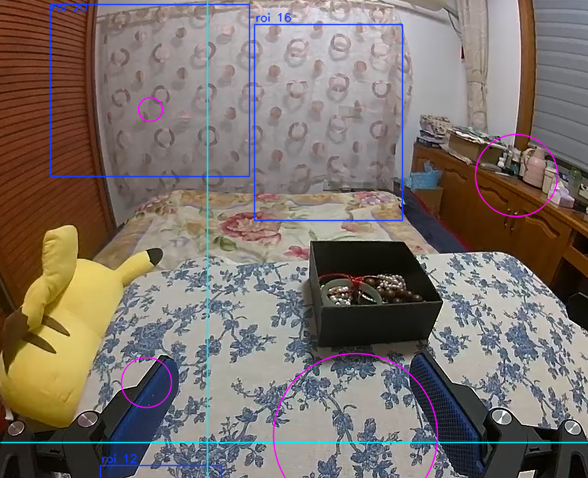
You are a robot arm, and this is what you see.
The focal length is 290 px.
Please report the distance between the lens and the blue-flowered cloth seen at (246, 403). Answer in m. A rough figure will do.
Roughly 0.23 metres.
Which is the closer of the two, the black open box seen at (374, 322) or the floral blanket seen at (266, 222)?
Should be the black open box.
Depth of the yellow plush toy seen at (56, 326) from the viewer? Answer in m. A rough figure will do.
The depth is 0.40 metres.
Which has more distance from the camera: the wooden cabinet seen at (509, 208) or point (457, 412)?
The wooden cabinet seen at (509, 208) is deeper.
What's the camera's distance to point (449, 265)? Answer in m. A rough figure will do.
The camera is 0.43 metres from point (449, 265).
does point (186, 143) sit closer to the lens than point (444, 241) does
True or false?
false
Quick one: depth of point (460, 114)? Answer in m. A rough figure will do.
Close to 1.99 metres.
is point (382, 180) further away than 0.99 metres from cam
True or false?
true
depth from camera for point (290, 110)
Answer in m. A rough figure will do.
It's about 1.99 metres away.
